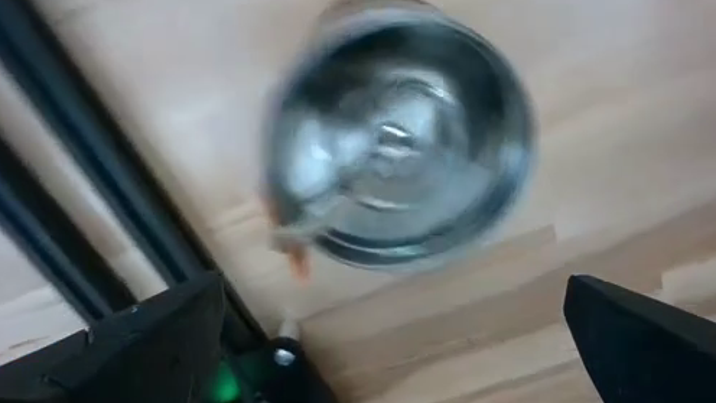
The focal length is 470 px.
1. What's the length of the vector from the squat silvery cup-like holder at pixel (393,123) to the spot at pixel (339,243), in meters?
0.040 m
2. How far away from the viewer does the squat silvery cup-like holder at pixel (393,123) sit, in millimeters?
129 mm
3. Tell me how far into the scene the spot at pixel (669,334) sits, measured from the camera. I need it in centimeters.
7.5 cm
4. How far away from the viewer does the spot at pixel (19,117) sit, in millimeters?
212 mm
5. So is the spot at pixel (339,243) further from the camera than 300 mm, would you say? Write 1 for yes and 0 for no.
0
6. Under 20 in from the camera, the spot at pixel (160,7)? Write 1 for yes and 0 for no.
1
